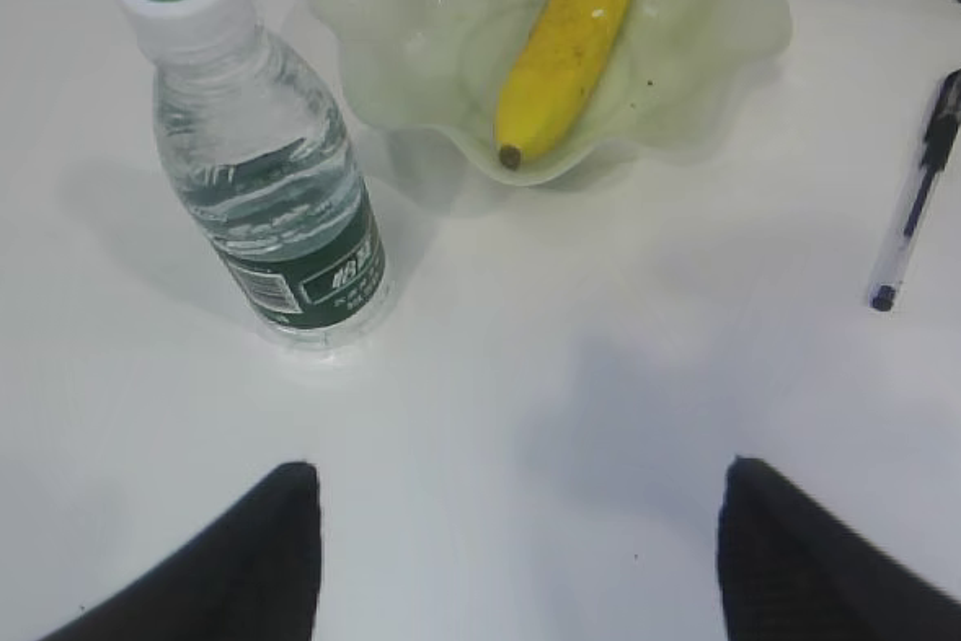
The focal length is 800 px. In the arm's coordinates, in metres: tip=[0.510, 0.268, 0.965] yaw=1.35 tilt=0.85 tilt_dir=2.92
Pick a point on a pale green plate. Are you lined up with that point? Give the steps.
Pale green plate: at (674, 59)
Where the gripper would land, going straight down: (510, 640)
Offset right in the picture ≈ 0.083 m
Offset up in the picture ≈ 0.277 m
Picture right, in the arm's axes = (cos(yaw), sin(yaw)) = (cos(1.35), sin(1.35)) = (0.219, 0.976)
Picture up, in the arm's axes = (-sin(yaw), cos(yaw)) = (-0.976, 0.219)
Move = offset right × picture right + offset up × picture up = 0.083 × (0.219, 0.976) + 0.277 × (-0.976, 0.219) = (-0.252, 0.142) m
Goal = tip + move = (0.510, 0.268) + (-0.252, 0.142) = (0.258, 0.410) m
Length of the move = √((-0.252)² + 0.142²) = 0.289 m
Lined up (within 0.02 m)? 0.289 ≥ 0.02, so no
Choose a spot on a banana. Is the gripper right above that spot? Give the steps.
Banana: at (566, 38)
Where the gripper would land, going straight down: (510, 640)
Offset right in the picture ≈ 0.026 m
Offset up in the picture ≈ 0.260 m
Picture right, in the arm's axes = (cos(yaw), sin(yaw)) = (cos(1.35), sin(1.35)) = (0.219, 0.976)
Picture up, in the arm's axes = (-sin(yaw), cos(yaw)) = (-0.976, 0.219)
Move = offset right × picture right + offset up × picture up = 0.026 × (0.219, 0.976) + 0.260 × (-0.976, 0.219) = (-0.248, 0.082) m
Goal = tip + move = (0.510, 0.268) + (-0.248, 0.082) = (0.262, 0.350) m
Length of the move = √((-0.248)² + 0.082²) = 0.261 m
Lined up (within 0.02 m)? 0.261 ≥ 0.02, so no
